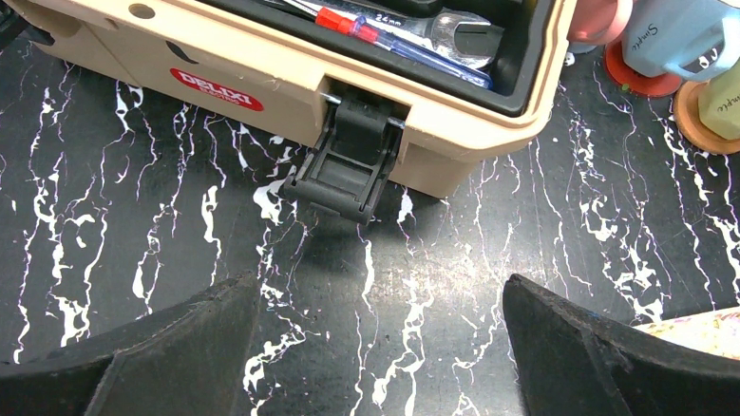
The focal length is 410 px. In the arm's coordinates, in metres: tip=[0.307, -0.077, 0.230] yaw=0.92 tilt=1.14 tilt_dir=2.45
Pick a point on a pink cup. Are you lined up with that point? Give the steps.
Pink cup: at (599, 21)
Spot straight below the gripper: (363, 315)
Gap right in the picture ~ 0.204 m
Gap up in the picture ~ 0.253 m
Picture right, in the arm's axes = (cos(yaw), sin(yaw)) = (cos(0.92), sin(0.92)) = (0.606, 0.796)
Picture up, in the arm's axes = (-sin(yaw), cos(yaw)) = (-0.796, 0.606)
Move = gap right * picture right + gap up * picture up = 0.204 * (0.606, 0.796) + 0.253 * (-0.796, 0.606) = (-0.078, 0.316) m
New position = tip + move = (0.307, -0.077) + (-0.078, 0.316) = (0.229, 0.239) m
Length of the move = sqrt((-0.078)**2 + 0.316**2) = 0.325 m
Lined up (within 0.02 m)? 0.325 >= 0.02, so no
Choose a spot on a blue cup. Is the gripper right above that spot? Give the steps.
Blue cup: at (677, 28)
Spot straight below the gripper: (363, 315)
Gap right in the picture ~ 0.271 m
Gap up in the picture ~ 0.244 m
Picture right, in the arm's axes = (cos(yaw), sin(yaw)) = (cos(0.92), sin(0.92)) = (0.606, 0.796)
Picture up, in the arm's axes = (-sin(yaw), cos(yaw)) = (-0.796, 0.606)
Move = gap right * picture right + gap up * picture up = 0.271 * (0.606, 0.796) + 0.244 * (-0.796, 0.606) = (-0.030, 0.364) m
New position = tip + move = (0.307, -0.077) + (-0.030, 0.364) = (0.277, 0.287) m
Length of the move = sqrt((-0.030)**2 + 0.364**2) = 0.365 m
Lined up (within 0.02 m)? 0.365 >= 0.02, so no
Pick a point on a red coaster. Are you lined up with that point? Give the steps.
Red coaster: at (655, 87)
Spot straight below the gripper: (363, 315)
Gap right in the picture ~ 0.304 m
Gap up in the picture ~ 0.236 m
Picture right, in the arm's axes = (cos(yaw), sin(yaw)) = (cos(0.92), sin(0.92)) = (0.606, 0.796)
Picture up, in the arm's axes = (-sin(yaw), cos(yaw)) = (-0.796, 0.606)
Move = gap right * picture right + gap up * picture up = 0.304 * (0.606, 0.796) + 0.236 * (-0.796, 0.606) = (-0.004, 0.385) m
New position = tip + move = (0.307, -0.077) + (-0.004, 0.385) = (0.303, 0.308) m
Length of the move = sqrt((-0.004)**2 + 0.385**2) = 0.385 m
Lined up (within 0.02 m)? 0.385 >= 0.02, so no
